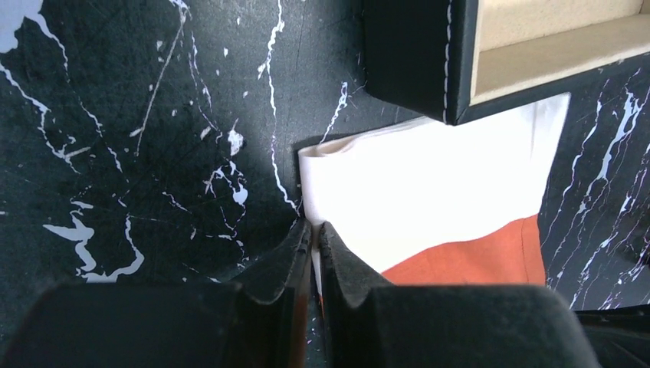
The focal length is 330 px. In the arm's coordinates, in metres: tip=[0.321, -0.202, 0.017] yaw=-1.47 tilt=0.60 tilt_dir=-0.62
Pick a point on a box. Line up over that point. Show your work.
Box: at (467, 57)
Going straight down, the gripper lands at: (313, 226)
Gap right in the image ≈ 0.024 m
Gap up in the image ≈ 0.073 m
Image right, in the arm's axes = (cos(yaw), sin(yaw)) = (cos(-1.47), sin(-1.47)) = (0.101, -0.995)
Image up, in the arm's axes = (-sin(yaw), cos(yaw)) = (0.995, 0.101)
Move = gap right · image right + gap up · image up = 0.024 · (0.101, -0.995) + 0.073 · (0.995, 0.101) = (0.075, -0.017) m
Goal = tip + move = (0.321, -0.202) + (0.075, -0.017) = (0.396, -0.219) m
Distance to move = √(0.075² + (-0.017)²) = 0.077 m
Lined up before moving (within 0.02 m)? 0.077 ≥ 0.02, so no
